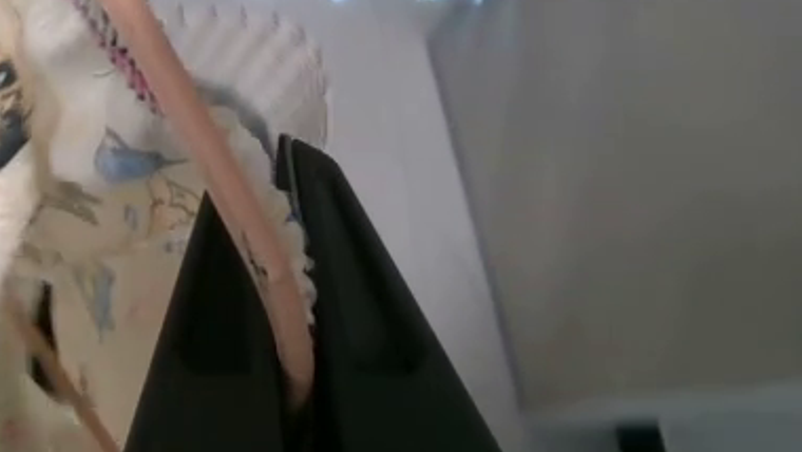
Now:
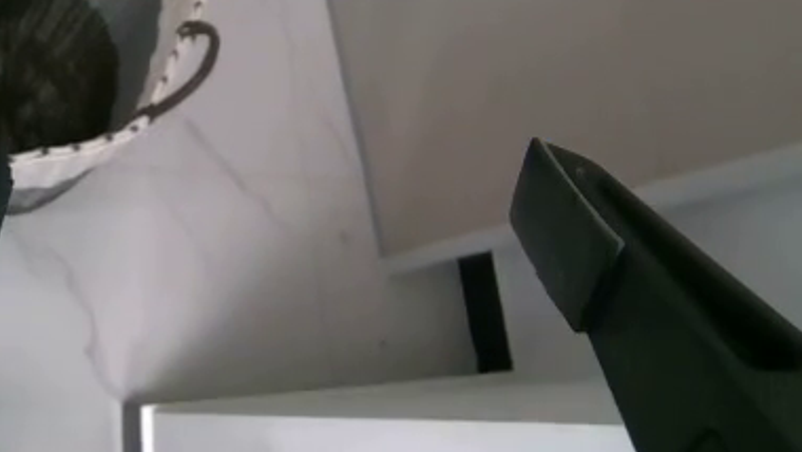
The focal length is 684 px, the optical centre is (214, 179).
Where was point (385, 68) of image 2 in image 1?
[517, 196]
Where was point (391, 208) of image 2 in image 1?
[531, 354]
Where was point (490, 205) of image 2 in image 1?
[655, 367]
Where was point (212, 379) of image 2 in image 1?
out of view
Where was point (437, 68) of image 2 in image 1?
[580, 202]
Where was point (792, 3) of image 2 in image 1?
out of view
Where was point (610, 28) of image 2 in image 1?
out of view
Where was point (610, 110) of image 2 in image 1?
out of view
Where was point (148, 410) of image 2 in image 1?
out of view
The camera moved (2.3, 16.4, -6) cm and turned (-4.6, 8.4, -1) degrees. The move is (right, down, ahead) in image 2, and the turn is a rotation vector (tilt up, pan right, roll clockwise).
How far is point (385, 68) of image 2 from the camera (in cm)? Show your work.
In image 1: (517, 196)
Lens distortion: small
With the camera's turn undone = (517, 196) rotated by (4.6, -8.4, 1) degrees = (404, 146)
Disparity in y = 146 - 68 = 78 px
Pixels from centre = 146 - 179 = -33 px
Depth = (focal length * move down - pixels from centre * move ahead) / disparity = (684 * 16.4 - (-33) * (-6)) / 78 = (11217.6 - 198) / 78 = 11019.6 / 78 = 141.3 cm
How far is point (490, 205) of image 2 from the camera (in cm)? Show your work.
In image 1: (655, 367)
Lens distortion: small
With the camera's turn undone = (655, 367) rotated by (4.6, -8.4, 1) degrees = (516, 303)
Disparity in y = 303 - 205 = 98 px
Pixels from centre = 303 - 179 = 124 px
Depth = (focal length * move down - pixels from centre * move ahead) / disparity = (684 * 16.4 - 124 * (-6)) / 98 = (11217.6 - (-744)) / 98 = 11961.6 / 98 = 122.1 cm
